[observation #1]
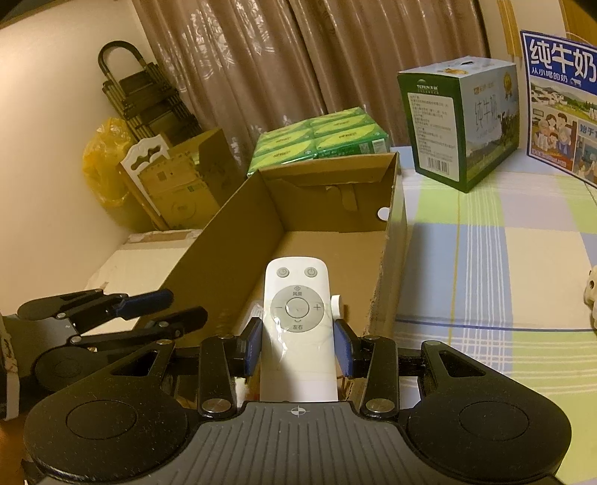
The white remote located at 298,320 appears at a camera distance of 14.1 cm.
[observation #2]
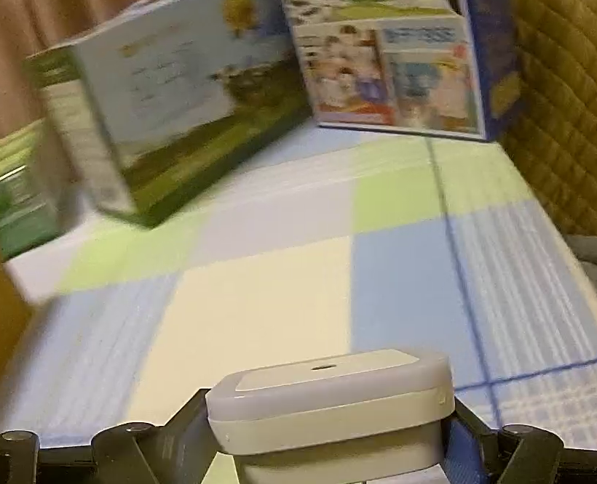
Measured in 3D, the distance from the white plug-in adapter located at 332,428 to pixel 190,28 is 50.4 cm.
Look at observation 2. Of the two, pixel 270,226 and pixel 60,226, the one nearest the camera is pixel 270,226.
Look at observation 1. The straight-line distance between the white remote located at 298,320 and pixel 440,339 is 20.4 cm.
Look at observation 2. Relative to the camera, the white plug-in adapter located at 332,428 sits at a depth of 11.0 cm.
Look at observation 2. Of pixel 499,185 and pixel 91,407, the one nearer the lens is pixel 91,407.
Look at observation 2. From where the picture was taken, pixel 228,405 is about 11.0 cm away.
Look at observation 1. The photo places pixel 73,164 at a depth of 109.9 cm.
